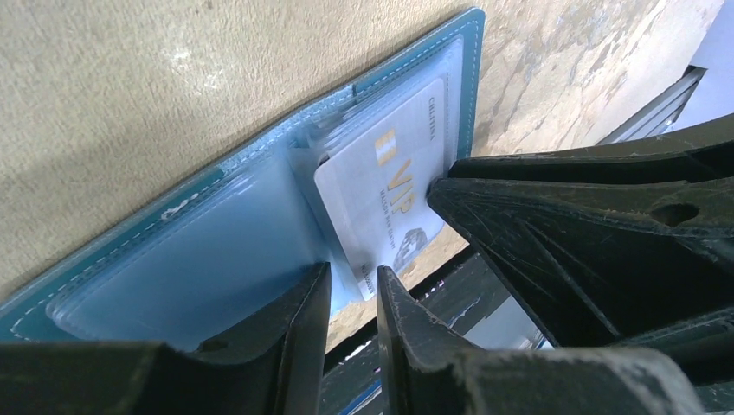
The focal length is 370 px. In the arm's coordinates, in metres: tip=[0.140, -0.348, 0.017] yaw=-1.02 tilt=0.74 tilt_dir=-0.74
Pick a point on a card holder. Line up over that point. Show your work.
Card holder: at (209, 252)
Where the gripper would land: (352, 271)
Gap right in the picture ≈ -0.047 m
Gap up in the picture ≈ 0.037 m
Picture right, in the arm's axes = (cos(yaw), sin(yaw)) = (cos(-1.02), sin(-1.02)) = (0.523, -0.852)
Picture up, in the arm's axes = (-sin(yaw), cos(yaw)) = (0.852, 0.523)
Move = gap right · picture right + gap up · picture up = -0.047 · (0.523, -0.852) + 0.037 · (0.852, 0.523) = (0.007, 0.059) m
New position = tip + move = (0.140, -0.348) + (0.007, 0.059) = (0.147, -0.289) m
Length of the move = √(0.007² + 0.059²) = 0.059 m
Lined up before moving (within 0.02 m)? 0.059 ≥ 0.02, so no
